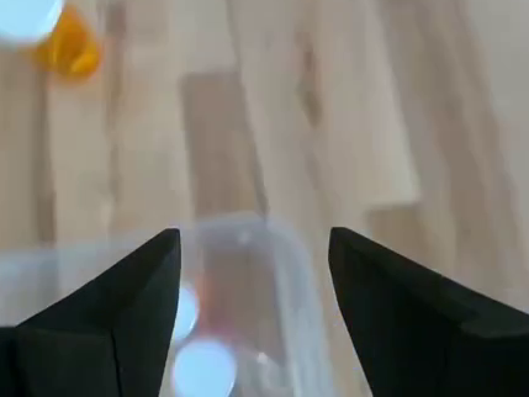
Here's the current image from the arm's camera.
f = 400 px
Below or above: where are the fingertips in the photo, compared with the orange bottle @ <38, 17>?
below
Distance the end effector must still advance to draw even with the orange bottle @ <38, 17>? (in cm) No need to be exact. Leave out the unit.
12
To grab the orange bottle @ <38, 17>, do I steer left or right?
left
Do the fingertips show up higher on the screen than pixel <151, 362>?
yes
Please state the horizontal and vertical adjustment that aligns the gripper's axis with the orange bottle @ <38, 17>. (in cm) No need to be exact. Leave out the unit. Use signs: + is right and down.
(-10, -6)
